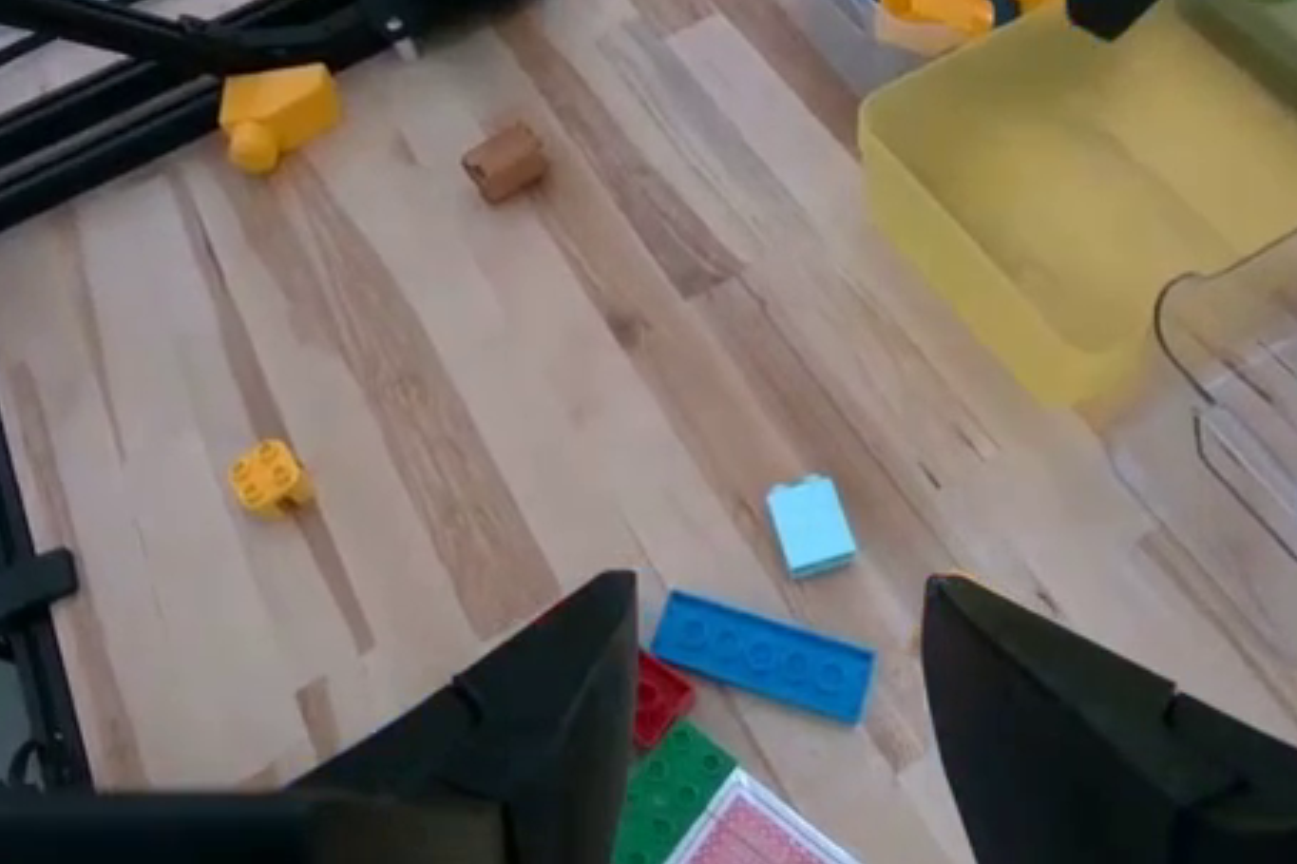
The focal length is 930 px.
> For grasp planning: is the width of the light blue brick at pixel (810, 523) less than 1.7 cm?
No
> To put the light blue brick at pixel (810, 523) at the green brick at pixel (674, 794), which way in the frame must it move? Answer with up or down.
down
